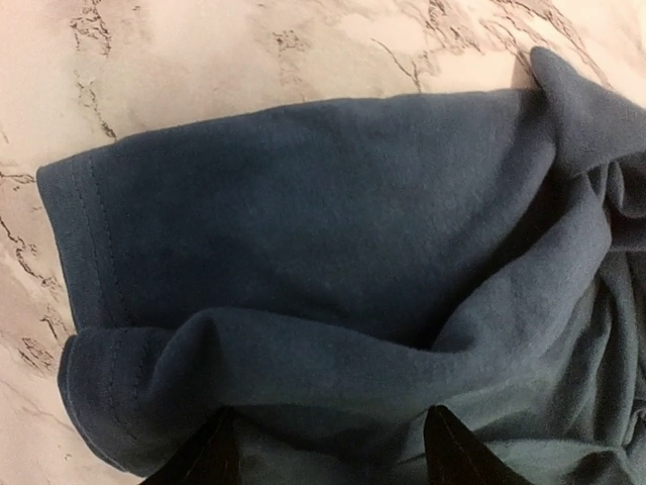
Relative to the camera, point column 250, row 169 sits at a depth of 8.5 cm.
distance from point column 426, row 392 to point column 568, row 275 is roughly 5.0 cm
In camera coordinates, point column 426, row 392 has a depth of 7.9 cm.
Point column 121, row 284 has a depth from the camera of 8.3 cm.
